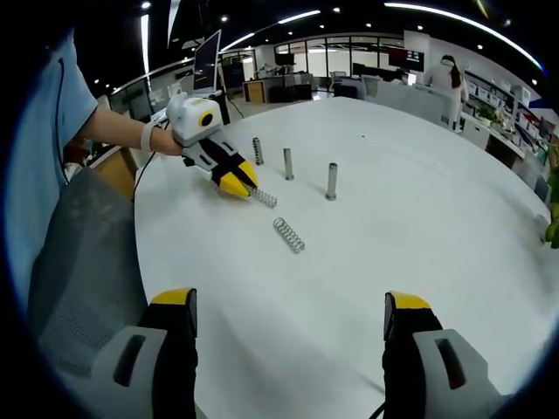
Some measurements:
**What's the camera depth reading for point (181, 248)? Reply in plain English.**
The distance from the camera to point (181, 248) is 9.2 inches.

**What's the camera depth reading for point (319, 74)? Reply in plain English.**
The distance from the camera to point (319, 74) is 172.3 inches.

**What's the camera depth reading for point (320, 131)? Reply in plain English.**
The distance from the camera to point (320, 131) is 19.7 inches.

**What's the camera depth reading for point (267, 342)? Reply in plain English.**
The distance from the camera to point (267, 342) is 5.6 inches.

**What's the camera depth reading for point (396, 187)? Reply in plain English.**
The distance from the camera to point (396, 187) is 11.4 inches.

